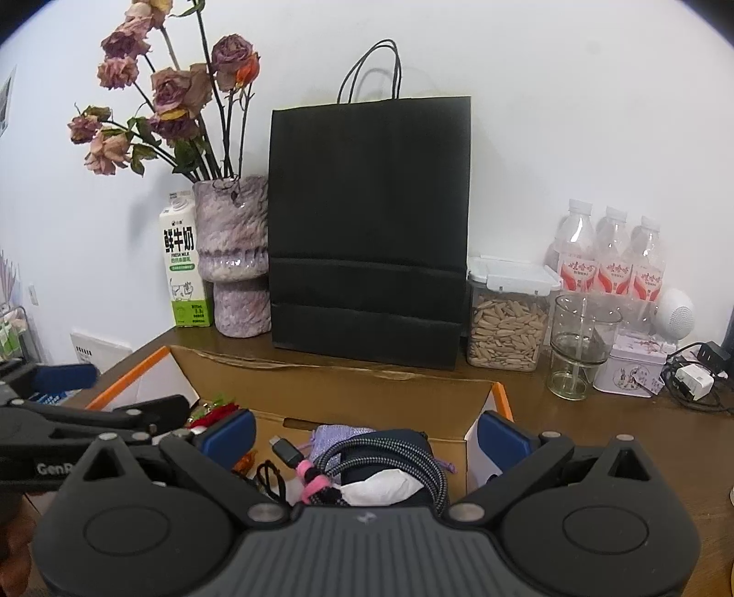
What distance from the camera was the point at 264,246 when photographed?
0.460 m

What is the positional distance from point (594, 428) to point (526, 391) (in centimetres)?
9.9

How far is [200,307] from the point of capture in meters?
0.531

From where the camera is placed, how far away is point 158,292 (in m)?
0.674

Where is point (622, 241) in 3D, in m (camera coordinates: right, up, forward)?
(0.362, 0.129, 0.375)

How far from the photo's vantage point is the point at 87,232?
0.677 meters

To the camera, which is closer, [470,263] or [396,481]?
[396,481]

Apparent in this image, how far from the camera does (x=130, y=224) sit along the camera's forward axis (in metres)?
0.624

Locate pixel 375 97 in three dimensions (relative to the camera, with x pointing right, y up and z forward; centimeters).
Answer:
(1.0, 34.2, 41.3)

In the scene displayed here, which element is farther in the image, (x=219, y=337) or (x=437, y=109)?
(x=219, y=337)

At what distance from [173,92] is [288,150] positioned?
6.67 inches

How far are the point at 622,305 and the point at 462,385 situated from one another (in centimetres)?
31.0

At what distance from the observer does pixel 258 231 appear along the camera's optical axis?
44.7cm

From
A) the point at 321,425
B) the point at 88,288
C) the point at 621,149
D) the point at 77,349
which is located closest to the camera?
the point at 321,425

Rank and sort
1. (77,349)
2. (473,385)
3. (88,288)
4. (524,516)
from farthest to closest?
(77,349)
(88,288)
(473,385)
(524,516)

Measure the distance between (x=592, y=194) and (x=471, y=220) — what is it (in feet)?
0.633

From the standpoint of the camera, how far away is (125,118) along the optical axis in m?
0.511

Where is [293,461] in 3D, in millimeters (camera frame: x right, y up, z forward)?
(-45, -78, 191)

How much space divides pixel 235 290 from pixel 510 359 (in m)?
0.397

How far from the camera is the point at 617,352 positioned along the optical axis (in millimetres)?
341

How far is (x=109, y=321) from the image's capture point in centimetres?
77.9

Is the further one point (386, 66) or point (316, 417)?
point (386, 66)

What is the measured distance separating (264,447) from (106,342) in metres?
0.881
